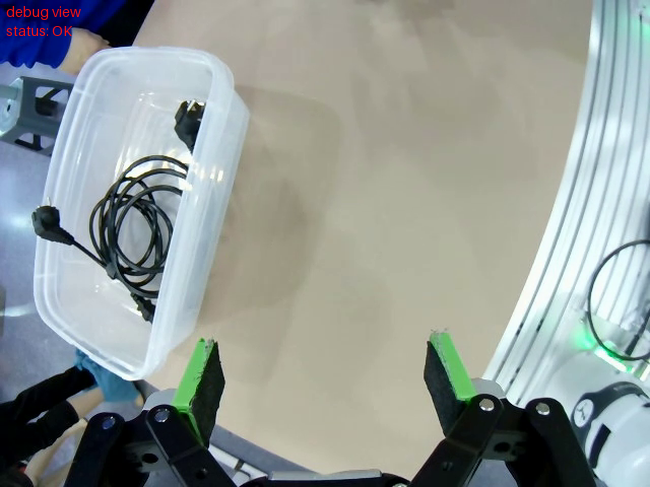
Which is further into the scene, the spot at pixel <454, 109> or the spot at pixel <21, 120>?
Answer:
spot at pixel <21, 120>
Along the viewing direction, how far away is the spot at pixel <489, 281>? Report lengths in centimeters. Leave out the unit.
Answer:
36.1
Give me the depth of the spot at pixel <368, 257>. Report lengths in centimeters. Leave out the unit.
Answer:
38.6
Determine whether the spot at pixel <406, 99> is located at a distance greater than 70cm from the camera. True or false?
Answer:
false
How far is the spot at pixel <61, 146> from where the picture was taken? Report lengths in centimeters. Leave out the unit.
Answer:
34.3
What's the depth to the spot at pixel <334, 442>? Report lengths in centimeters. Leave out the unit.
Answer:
40.6
